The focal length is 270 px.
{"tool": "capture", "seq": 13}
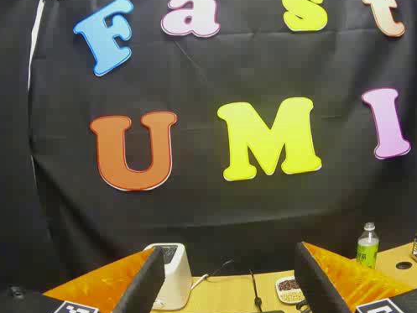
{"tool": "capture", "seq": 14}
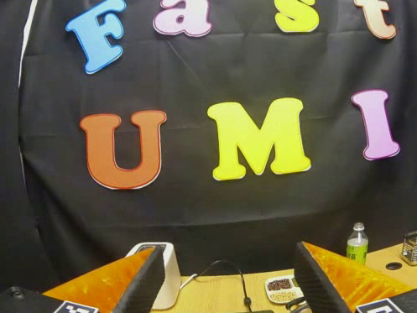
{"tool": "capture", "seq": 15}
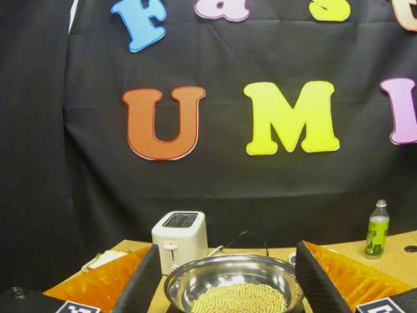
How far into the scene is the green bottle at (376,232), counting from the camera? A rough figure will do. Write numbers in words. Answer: Sixty centimetres.
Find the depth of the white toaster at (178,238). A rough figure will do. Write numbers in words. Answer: Sixty-five centimetres.
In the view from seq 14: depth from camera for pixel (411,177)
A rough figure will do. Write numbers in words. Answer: Eighty centimetres.
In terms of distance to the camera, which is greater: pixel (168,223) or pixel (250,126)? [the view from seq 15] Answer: Pixel (250,126).
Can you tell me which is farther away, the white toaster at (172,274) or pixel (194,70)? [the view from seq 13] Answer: Pixel (194,70).
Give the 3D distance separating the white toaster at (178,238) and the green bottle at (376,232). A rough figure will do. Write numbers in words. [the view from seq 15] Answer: Fifty-three centimetres.
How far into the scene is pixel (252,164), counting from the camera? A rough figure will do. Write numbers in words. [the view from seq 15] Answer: Ninety-three centimetres.
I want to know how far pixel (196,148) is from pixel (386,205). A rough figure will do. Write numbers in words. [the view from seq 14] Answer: Seventy-three centimetres.
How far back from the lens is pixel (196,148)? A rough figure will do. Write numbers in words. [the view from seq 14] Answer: Eighty-seven centimetres.
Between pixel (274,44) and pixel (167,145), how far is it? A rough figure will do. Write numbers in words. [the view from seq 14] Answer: Fifty-six centimetres.
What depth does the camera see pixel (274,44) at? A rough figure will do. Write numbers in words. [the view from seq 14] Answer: Eighty-seven centimetres.
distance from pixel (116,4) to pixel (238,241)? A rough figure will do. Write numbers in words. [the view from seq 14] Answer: One hundred twelve centimetres.
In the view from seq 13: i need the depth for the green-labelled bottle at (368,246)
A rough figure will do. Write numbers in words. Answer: Fifty-six centimetres.
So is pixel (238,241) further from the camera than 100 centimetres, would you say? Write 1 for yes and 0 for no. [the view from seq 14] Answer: 0
